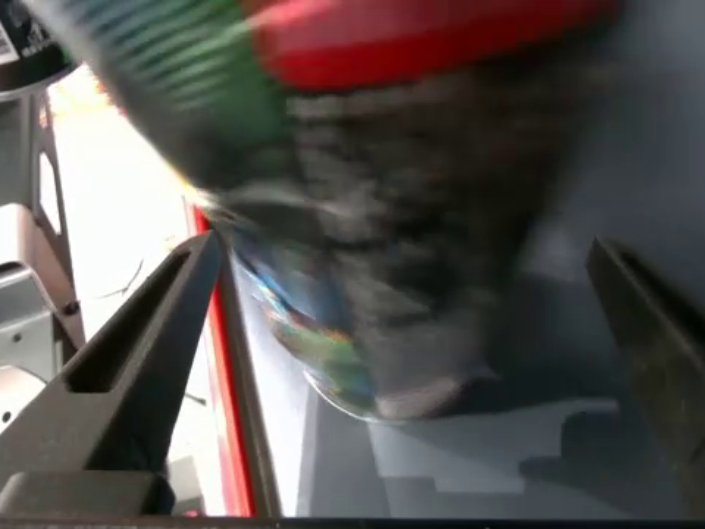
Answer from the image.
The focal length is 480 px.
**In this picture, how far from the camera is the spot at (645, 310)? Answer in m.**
0.092m

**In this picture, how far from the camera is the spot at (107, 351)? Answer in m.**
0.085m

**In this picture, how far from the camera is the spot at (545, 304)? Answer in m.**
0.199m

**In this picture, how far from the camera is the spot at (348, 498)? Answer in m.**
0.170m

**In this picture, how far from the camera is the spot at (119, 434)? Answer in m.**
0.073m

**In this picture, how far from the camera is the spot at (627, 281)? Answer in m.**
0.099m

